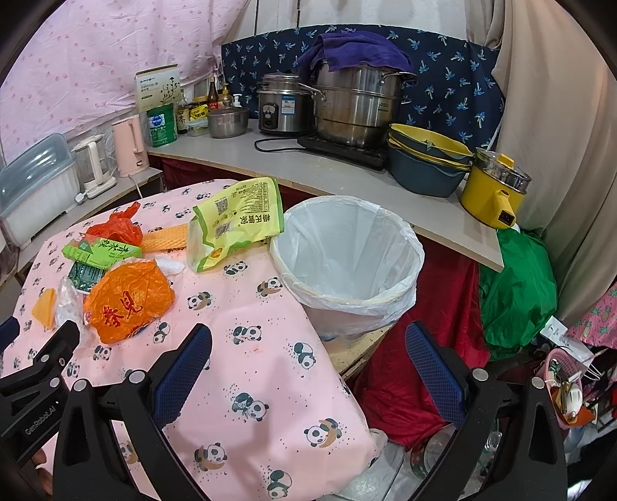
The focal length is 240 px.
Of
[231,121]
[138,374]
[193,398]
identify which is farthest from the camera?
[231,121]

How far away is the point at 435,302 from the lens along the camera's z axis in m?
0.571

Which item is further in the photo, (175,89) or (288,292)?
(175,89)

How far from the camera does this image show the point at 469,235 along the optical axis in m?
0.424

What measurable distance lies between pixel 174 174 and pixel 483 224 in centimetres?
108.0

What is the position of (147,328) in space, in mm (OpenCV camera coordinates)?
(-218, 93, 258)

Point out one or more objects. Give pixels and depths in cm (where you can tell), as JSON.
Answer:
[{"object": "yellow-green snack bag", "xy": [235, 220], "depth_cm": 33.7}, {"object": "white bag", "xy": [348, 262], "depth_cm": 55.6}, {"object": "rice cooker", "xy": [283, 104], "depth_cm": 73.4}, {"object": "green carton", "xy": [100, 250]}, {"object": "counter", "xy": [346, 180], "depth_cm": 54.7}, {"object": "yellow pot", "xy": [495, 188], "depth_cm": 40.9}]

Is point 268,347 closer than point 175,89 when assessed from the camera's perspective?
Yes

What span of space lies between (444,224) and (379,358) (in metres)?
0.498

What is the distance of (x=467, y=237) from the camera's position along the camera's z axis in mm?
418

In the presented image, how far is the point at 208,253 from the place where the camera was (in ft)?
1.068

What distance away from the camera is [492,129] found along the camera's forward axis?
1.738 feet

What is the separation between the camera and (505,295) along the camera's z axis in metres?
0.492

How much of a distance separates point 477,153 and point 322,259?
0.482 meters

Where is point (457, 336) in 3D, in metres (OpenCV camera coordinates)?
(0.418, 0.219, 0.558)

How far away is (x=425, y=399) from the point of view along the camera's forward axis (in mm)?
621

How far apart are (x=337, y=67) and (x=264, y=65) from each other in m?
0.749

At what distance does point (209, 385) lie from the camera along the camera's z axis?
21.4 centimetres
